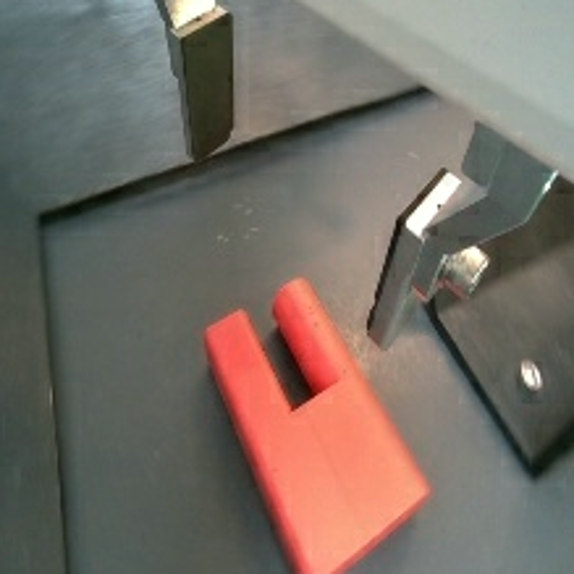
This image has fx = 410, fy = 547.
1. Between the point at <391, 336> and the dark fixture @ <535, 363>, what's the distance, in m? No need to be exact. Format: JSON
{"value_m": 0.14}
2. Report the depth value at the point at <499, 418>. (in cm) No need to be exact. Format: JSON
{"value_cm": 21}
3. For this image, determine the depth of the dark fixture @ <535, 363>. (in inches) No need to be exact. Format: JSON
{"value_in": 9}
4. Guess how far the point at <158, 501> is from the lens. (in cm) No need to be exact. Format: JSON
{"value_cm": 18}
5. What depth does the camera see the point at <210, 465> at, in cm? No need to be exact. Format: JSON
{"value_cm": 19}
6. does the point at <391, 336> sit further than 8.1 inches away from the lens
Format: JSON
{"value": false}
